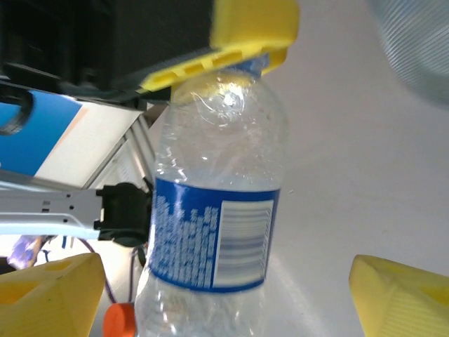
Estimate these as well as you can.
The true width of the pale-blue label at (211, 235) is 5.0 centimetres.
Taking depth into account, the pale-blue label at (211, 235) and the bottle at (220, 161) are 2.7 centimetres apart.
